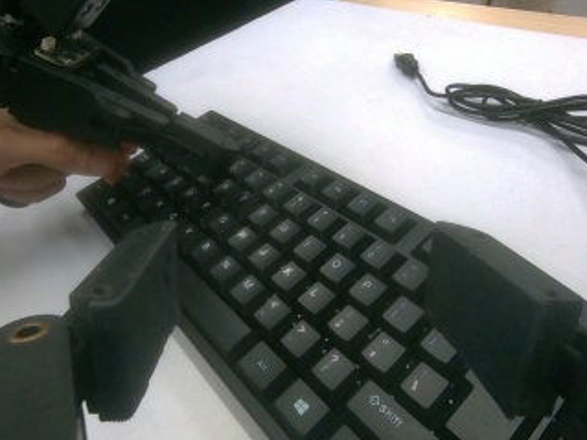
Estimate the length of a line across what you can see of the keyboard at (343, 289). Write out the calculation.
Physical size ≈ 12.6 cm
Edges: (227, 383), (430, 221)
Apparent size = √((430 - 227)² + (383 - 221)²) = 260 px
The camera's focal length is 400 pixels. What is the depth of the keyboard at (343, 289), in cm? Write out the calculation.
Distance from the camera = focal length · physical size / apparent size = 400 · 12.6 / 260 = 19.4 cm
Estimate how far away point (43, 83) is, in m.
0.190
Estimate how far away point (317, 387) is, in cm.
15.9
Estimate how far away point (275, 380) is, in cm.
16.2
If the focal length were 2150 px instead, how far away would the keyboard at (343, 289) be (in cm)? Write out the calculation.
Distance from the camera = focal length · physical size / apparent size = 2150 · 12.6 / 260 = 104.2 cm
